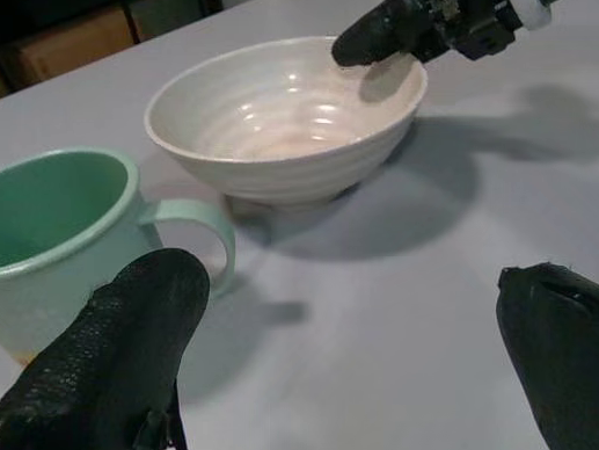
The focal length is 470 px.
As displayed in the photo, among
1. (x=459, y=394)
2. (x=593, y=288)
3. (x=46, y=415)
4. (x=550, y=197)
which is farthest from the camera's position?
(x=550, y=197)

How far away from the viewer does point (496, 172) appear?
0.980ft

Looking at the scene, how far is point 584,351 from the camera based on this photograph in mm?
71

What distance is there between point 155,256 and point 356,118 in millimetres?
263

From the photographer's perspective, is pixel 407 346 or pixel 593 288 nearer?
pixel 593 288

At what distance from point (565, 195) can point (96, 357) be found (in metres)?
0.29

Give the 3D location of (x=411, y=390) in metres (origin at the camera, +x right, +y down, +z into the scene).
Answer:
(0.048, 0.070, 0.198)

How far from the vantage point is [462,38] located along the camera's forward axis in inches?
10.54

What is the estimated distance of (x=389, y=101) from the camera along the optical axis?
1.016 feet

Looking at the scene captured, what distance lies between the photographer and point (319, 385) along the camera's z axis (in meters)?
0.20

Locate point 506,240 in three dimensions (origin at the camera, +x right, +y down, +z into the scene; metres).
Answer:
(0.114, 0.009, 0.256)

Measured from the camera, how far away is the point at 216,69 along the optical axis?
33.7 cm

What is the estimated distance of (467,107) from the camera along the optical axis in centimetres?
36.2

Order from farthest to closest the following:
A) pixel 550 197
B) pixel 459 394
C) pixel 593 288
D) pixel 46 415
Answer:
pixel 550 197 → pixel 459 394 → pixel 593 288 → pixel 46 415

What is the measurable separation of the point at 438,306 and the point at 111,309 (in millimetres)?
187

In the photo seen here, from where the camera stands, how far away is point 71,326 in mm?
70

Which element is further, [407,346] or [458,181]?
[458,181]

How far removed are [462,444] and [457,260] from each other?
9.9 cm

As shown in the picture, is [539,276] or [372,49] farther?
[372,49]

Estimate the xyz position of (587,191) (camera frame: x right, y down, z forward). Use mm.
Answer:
(173, -20, 278)

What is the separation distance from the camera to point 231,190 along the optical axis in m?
0.27

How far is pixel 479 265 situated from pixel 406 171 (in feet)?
0.30

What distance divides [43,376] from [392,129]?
215 millimetres
